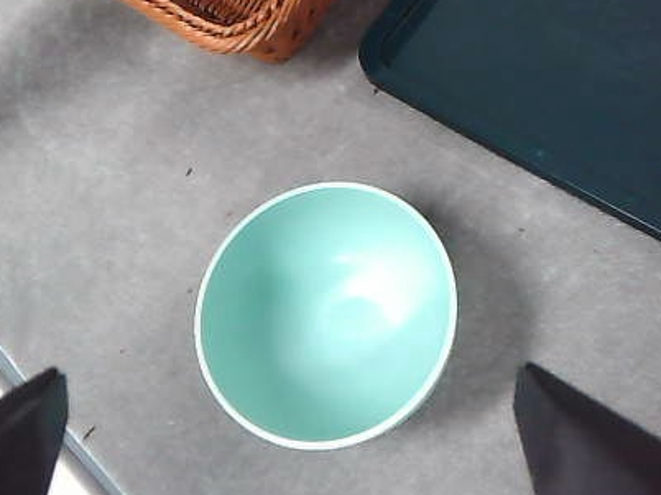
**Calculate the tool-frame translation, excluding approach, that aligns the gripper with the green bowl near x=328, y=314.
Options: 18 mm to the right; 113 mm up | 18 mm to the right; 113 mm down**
18 mm to the right; 113 mm down

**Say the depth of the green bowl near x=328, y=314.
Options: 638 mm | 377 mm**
377 mm

